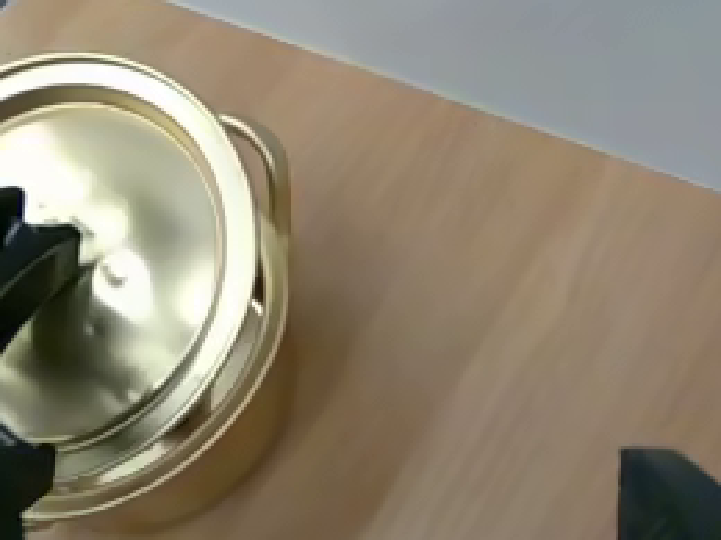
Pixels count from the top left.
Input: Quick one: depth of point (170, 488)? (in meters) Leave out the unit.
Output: 0.440
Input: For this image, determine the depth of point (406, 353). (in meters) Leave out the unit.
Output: 0.488
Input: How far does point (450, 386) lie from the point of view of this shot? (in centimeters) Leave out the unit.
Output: 47.1
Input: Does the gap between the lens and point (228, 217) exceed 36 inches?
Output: no
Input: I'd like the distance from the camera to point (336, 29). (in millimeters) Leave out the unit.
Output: 576
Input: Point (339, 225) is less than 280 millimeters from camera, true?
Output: no
